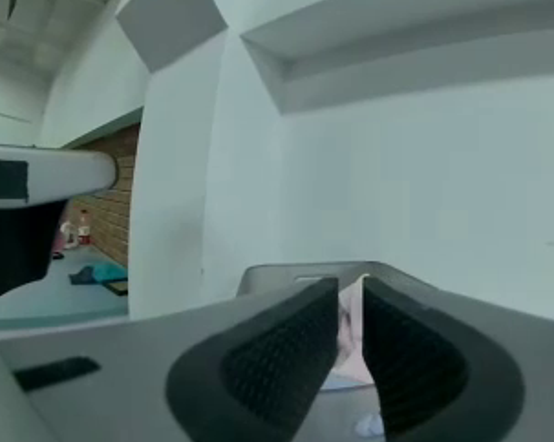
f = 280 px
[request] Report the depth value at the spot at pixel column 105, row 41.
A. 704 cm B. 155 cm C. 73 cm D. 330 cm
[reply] B.
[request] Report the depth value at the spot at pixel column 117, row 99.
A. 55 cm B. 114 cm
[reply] B.
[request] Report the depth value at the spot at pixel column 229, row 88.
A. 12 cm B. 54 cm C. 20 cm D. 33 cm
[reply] B.
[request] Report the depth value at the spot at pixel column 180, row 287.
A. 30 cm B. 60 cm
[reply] B.
